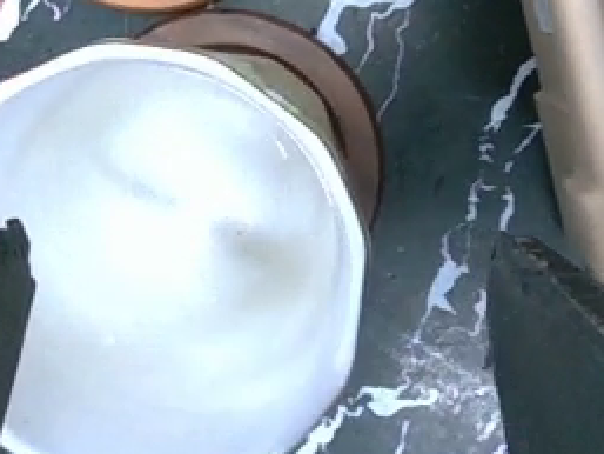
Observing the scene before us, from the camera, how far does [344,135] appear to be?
28.6cm

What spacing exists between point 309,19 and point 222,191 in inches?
4.84

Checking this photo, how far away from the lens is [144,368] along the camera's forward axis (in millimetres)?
185

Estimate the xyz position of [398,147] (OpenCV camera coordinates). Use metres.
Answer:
(0.028, -0.023, 0.293)

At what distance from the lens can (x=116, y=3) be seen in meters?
0.282

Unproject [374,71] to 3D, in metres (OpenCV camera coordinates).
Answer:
(0.021, -0.045, 0.289)

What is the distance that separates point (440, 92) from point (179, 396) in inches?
5.45

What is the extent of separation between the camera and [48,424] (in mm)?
188

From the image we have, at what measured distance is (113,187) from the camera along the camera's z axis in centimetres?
17.8

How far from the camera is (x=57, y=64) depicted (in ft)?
0.569

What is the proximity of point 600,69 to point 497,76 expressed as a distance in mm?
172

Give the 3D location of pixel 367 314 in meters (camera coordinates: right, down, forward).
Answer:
(0.019, 0.025, 0.303)

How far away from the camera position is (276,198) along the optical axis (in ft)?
0.581

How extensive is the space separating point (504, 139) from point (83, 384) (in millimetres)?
152

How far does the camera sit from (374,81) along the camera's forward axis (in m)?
0.289

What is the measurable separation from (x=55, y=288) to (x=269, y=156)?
45 mm

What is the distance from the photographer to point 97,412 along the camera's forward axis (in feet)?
0.612
